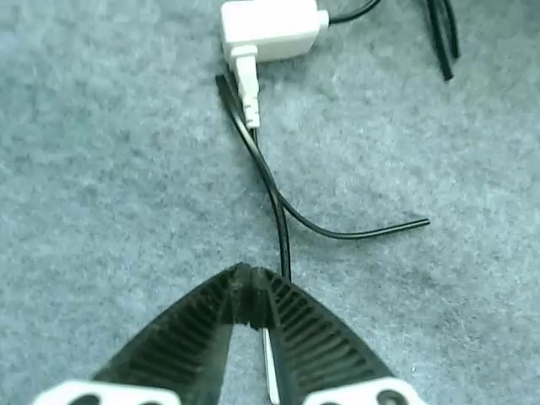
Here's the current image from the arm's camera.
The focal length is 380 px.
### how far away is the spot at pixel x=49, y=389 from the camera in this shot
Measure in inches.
8.1 inches

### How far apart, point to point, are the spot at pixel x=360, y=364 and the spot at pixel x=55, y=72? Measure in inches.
8.2 inches

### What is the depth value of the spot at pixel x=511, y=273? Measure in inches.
9.1 inches

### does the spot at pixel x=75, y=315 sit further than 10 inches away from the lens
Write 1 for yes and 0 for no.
0

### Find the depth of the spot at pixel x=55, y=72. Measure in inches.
8.0 inches

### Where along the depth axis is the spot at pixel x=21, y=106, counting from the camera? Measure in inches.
7.9 inches

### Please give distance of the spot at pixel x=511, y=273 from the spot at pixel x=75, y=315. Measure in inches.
9.9 inches

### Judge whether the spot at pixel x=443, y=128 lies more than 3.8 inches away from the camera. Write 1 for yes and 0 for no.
1

